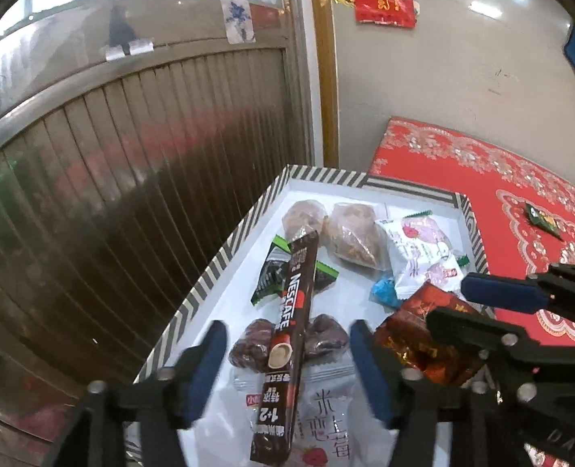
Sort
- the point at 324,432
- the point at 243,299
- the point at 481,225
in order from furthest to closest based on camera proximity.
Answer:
the point at 481,225 → the point at 243,299 → the point at 324,432

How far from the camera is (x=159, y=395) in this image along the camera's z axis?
0.056 metres

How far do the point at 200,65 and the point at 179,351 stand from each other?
32.1 cm

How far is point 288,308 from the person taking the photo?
0.136 metres

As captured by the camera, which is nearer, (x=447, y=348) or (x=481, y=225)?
(x=447, y=348)

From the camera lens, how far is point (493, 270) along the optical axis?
0.195 m

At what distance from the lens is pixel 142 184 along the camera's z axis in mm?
230

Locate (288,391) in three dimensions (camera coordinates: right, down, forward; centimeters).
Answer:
(0.0, 7.1, 9.6)

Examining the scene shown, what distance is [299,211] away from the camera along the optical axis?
0.229 m

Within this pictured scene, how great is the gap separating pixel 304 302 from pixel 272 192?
159mm

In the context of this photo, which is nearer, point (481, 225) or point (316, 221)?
point (316, 221)

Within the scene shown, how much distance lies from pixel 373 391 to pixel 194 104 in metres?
0.330

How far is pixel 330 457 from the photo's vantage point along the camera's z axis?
9.1 cm

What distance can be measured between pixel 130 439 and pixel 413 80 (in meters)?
0.835

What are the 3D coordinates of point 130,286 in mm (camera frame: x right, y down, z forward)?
(-175, 55, 232)

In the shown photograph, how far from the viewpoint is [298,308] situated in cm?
13.5

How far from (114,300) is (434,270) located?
299 mm

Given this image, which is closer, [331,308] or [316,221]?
[331,308]

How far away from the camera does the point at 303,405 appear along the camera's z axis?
0.338 ft

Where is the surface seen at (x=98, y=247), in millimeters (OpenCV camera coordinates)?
(-183, 8, 190)

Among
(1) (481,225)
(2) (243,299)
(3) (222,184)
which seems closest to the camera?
(2) (243,299)

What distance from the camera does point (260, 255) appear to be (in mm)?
236

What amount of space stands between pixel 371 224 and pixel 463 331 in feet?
0.442
